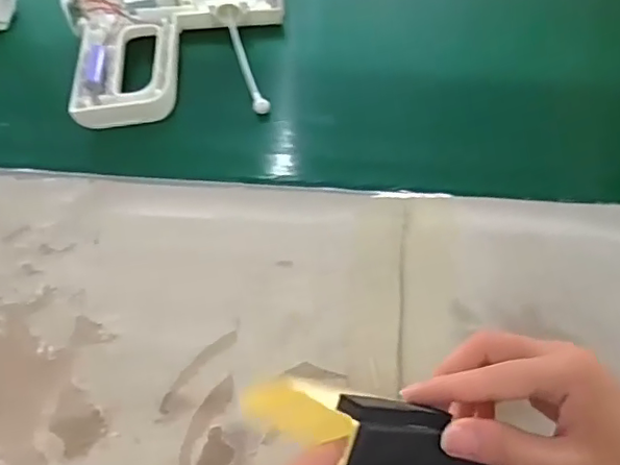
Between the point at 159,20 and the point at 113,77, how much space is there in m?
0.084

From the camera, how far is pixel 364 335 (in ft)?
1.464

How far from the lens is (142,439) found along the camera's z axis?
41.9 centimetres

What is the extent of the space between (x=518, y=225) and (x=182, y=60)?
374mm

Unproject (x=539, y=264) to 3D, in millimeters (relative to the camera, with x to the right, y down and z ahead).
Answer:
(185, 26, 448)

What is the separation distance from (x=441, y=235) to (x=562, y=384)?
0.215m

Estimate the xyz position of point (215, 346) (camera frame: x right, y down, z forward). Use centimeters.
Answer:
(-6.7, 8.6, 45.0)

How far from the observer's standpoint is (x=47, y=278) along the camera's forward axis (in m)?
0.490

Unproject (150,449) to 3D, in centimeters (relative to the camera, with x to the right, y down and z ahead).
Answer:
(-10.6, 14.9, 41.5)

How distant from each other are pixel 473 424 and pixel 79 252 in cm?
35.2

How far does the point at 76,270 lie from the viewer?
0.492 meters

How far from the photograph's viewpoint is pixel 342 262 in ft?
1.573

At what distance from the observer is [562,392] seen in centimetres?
27.0

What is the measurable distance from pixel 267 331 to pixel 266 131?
0.715ft

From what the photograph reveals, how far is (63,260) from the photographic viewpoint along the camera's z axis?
497 millimetres

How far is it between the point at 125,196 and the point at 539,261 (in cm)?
34.5

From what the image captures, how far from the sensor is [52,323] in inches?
18.60

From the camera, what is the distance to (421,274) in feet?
1.514
